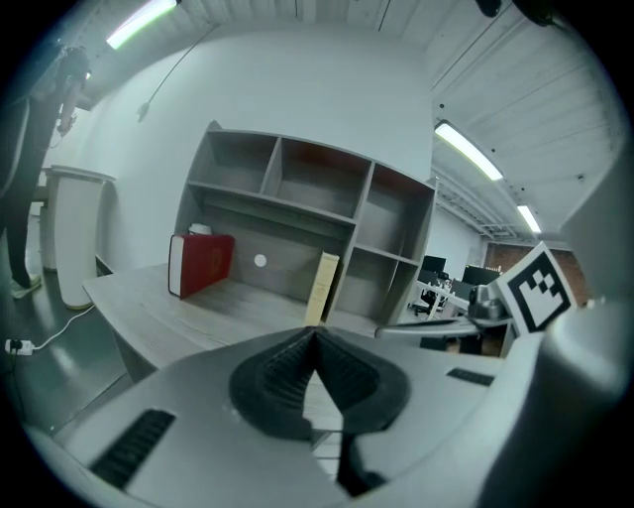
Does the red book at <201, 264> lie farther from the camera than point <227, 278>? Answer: No
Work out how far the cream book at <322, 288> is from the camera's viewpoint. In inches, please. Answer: 16.7 inches
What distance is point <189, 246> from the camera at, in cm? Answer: 31.9 centimetres
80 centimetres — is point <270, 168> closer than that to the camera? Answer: Yes
